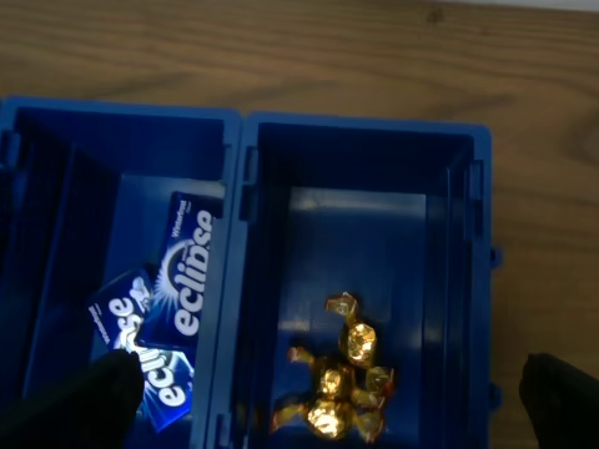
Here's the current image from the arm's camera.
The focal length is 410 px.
**Question:** Do we move right or left to line up with the blue packets seen at (x=164, y=311)?
A: right
B: left
**Answer:** B

**Question:** Fingertips: closer than 24 cm to the gold candies seen at (x=338, y=373)?
A: No
B: Yes
**Answer:** B

